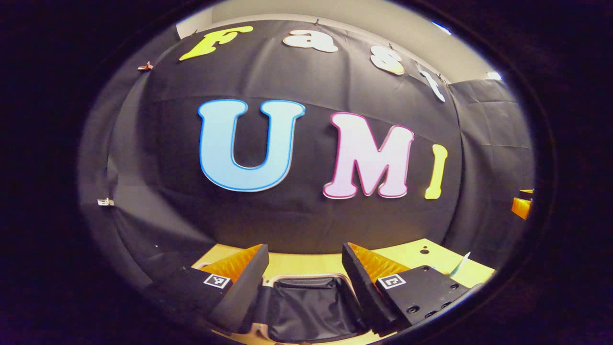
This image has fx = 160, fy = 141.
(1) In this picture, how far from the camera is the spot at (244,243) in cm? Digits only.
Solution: 51.9
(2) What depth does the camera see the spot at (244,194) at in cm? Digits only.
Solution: 43.2
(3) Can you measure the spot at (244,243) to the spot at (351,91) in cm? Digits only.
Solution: 74.7
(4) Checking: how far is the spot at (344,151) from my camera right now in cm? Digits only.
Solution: 44.7
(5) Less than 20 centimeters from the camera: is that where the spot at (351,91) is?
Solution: no
